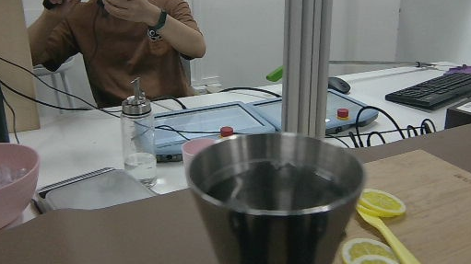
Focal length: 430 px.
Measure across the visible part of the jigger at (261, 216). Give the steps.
True size ≈ 3.5 cm
Edges: (201, 216), (349, 216)
Apparent size = 349 − 201 = 148 px
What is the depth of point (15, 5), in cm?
98.8
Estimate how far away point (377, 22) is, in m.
2.539
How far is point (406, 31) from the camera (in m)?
2.462
